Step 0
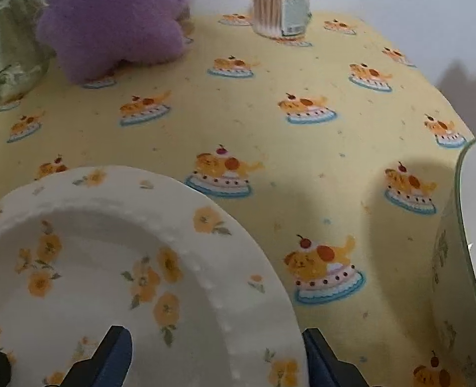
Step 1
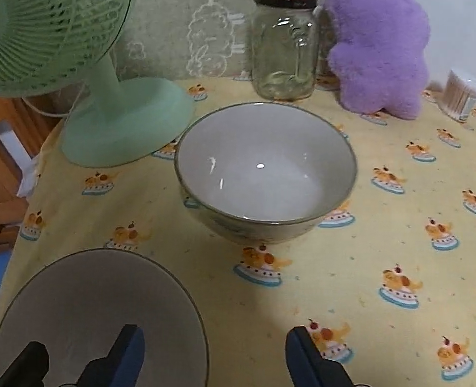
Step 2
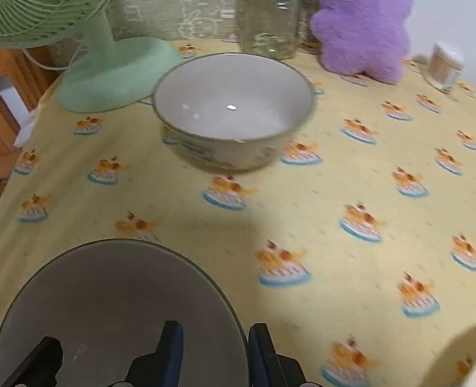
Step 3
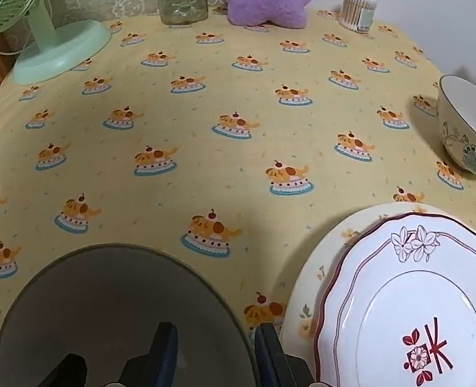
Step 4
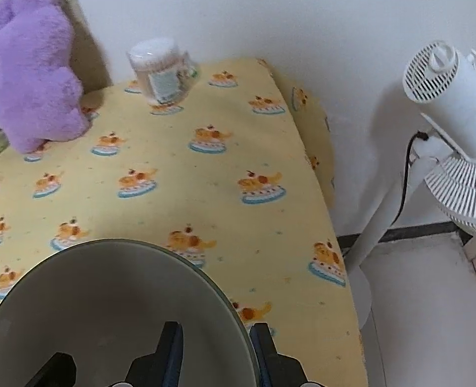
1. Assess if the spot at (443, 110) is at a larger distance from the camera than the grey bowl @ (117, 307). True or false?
True
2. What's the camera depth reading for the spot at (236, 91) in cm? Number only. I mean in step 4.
35.3
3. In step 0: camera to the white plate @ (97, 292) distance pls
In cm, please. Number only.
12.9
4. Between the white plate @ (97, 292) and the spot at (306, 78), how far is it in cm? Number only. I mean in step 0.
21.1
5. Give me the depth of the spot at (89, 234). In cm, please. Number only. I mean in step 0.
13.2
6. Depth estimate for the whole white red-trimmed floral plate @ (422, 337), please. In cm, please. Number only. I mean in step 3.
15.8
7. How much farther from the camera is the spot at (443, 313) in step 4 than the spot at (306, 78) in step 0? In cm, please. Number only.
59.5
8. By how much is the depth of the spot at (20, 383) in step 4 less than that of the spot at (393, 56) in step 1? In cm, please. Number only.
21.0
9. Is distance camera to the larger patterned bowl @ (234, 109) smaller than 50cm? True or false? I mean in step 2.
True
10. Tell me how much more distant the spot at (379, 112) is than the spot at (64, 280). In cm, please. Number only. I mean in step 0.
7.9
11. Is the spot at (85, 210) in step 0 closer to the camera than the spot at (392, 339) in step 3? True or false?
True
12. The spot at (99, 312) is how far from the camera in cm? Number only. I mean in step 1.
15.7
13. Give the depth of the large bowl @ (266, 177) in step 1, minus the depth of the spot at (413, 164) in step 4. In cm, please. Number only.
-14.1
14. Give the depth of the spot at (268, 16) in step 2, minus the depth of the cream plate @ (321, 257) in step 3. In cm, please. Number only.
16.0
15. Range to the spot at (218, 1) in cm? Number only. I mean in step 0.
31.4
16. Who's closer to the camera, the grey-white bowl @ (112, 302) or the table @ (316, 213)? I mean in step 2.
grey-white bowl
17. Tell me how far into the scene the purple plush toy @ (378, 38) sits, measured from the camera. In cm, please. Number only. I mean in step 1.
30.3
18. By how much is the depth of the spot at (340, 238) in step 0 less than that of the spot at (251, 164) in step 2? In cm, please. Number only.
8.3
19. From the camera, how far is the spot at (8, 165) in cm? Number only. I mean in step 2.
58.4
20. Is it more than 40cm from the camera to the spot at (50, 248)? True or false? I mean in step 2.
False
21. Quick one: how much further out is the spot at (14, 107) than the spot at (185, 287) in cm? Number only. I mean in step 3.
21.1
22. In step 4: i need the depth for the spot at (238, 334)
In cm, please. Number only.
9.1
